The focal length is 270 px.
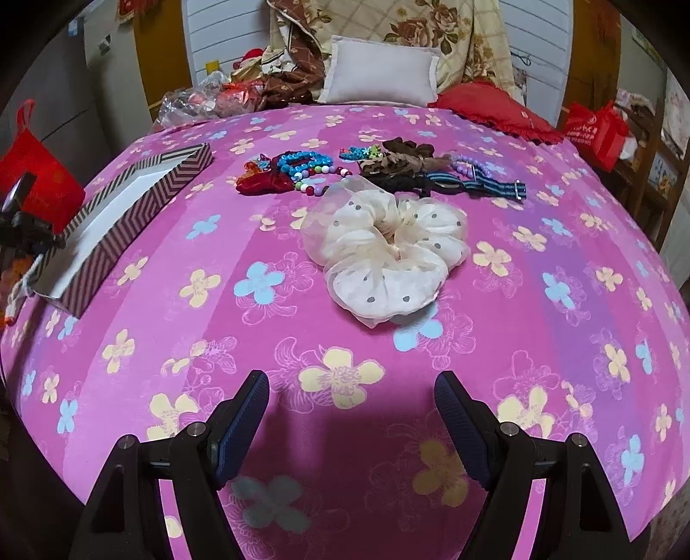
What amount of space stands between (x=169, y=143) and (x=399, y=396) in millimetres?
838

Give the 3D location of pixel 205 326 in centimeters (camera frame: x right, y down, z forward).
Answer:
(-10.1, 1.5, 17.0)

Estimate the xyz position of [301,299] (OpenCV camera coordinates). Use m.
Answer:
(-0.032, -0.004, 0.183)

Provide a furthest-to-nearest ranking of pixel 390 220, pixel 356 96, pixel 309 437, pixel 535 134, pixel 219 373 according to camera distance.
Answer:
pixel 356 96, pixel 535 134, pixel 390 220, pixel 219 373, pixel 309 437

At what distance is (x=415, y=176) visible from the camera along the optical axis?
0.858ft

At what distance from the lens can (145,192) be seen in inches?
9.29

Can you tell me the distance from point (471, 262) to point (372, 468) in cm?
17.2

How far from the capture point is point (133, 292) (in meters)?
0.192

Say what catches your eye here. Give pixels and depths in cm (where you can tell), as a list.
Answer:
- red scrunchie [258, 183]: 26.5 cm
- cream dotted scrunchie [388, 254]: 16.5 cm
- striped strap [487, 188]: 25.9 cm
- red bag [595, 129]

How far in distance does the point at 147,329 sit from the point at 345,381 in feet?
0.532

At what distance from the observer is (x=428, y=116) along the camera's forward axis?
46.3cm

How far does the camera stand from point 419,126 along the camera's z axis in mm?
441

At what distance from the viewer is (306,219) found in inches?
7.34

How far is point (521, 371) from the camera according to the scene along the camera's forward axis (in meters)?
0.143

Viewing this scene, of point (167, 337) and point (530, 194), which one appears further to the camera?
point (530, 194)

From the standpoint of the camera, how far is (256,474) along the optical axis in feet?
0.374

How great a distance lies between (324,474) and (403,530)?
2.02 inches

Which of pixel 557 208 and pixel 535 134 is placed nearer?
pixel 557 208
